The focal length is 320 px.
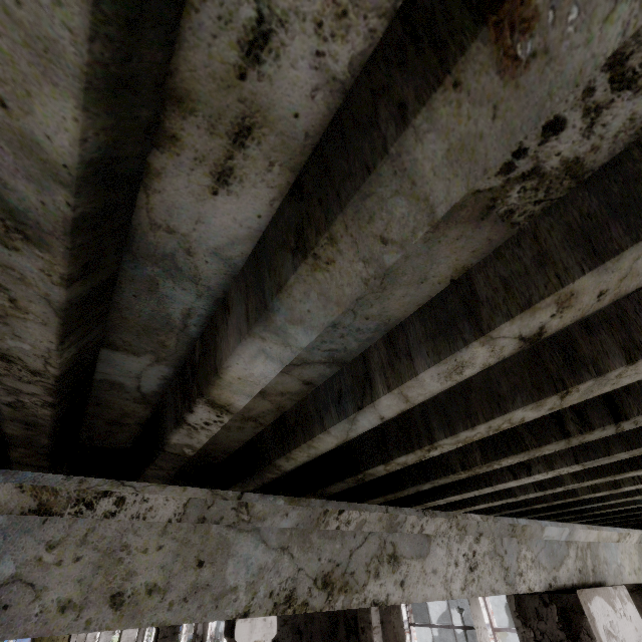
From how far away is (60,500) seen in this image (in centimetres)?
103

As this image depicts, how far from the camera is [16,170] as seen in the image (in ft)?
1.53

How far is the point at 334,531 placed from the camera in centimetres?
153

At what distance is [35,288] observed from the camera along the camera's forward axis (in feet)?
2.11

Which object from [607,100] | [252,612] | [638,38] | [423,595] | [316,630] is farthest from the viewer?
[316,630]

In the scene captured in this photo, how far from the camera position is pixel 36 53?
0.37 metres

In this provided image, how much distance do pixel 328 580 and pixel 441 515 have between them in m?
0.77

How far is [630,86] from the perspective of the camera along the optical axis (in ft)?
1.84

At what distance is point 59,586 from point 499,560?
2352 mm

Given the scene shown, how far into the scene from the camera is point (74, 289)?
0.68m

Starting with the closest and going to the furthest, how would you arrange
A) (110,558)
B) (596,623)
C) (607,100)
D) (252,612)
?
(607,100) → (110,558) → (252,612) → (596,623)

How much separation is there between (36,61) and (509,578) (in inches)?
120

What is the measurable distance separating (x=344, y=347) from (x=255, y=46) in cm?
84

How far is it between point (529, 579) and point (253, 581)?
204cm

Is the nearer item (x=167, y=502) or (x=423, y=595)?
(x=167, y=502)

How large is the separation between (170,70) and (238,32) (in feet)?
0.42

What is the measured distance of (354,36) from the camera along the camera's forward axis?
495 mm

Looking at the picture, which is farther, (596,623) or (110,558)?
(596,623)

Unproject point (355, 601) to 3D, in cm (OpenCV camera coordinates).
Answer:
(16, 131, 150)

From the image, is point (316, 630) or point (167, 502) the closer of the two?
point (167, 502)

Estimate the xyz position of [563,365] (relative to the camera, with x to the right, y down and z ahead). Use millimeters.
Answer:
(832, 153, 1103)

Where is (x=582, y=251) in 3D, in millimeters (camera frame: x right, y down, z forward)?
(556, -148, 684)

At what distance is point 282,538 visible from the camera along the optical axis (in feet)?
4.58
